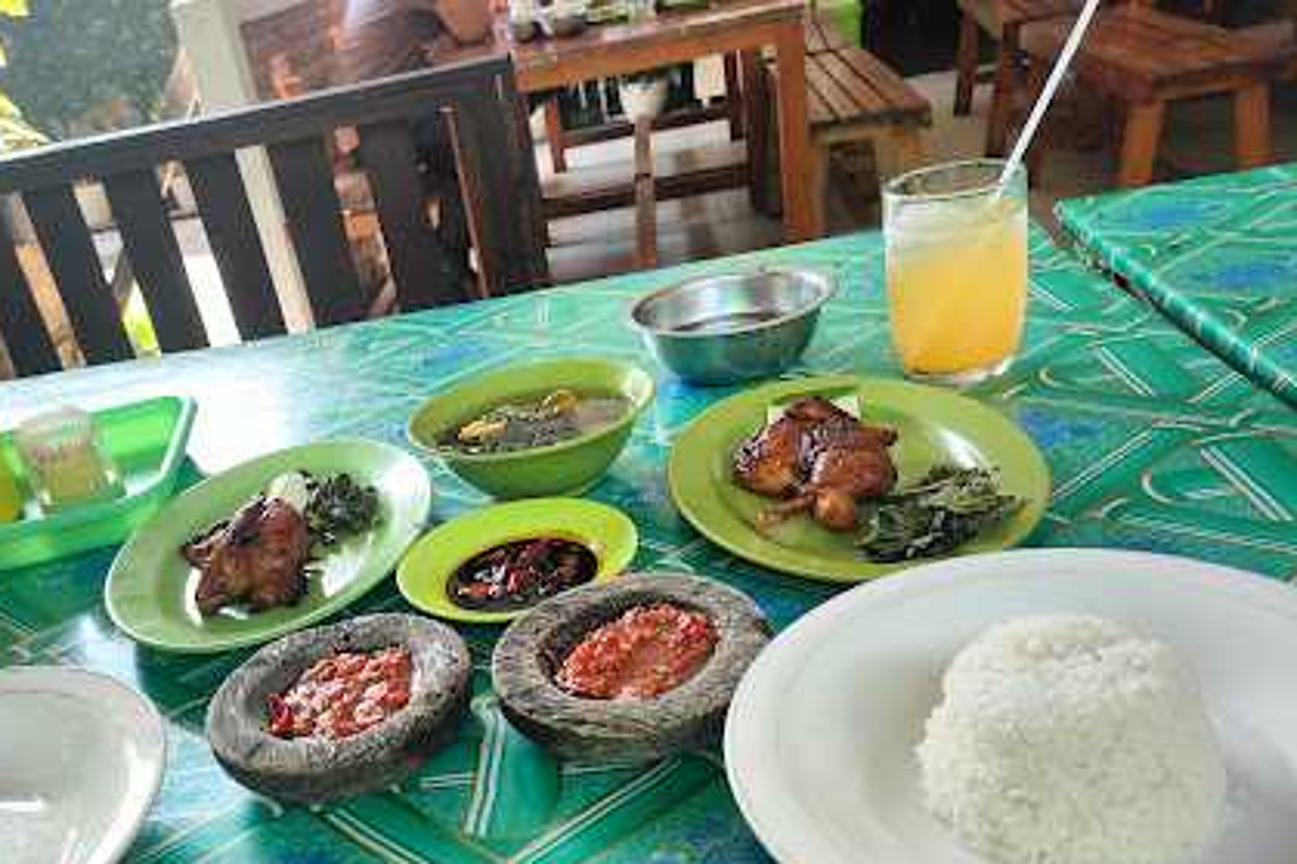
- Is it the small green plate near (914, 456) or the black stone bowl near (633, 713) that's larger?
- the small green plate
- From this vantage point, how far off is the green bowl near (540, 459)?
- 34.6 inches
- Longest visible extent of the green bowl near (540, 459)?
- 5.2 inches
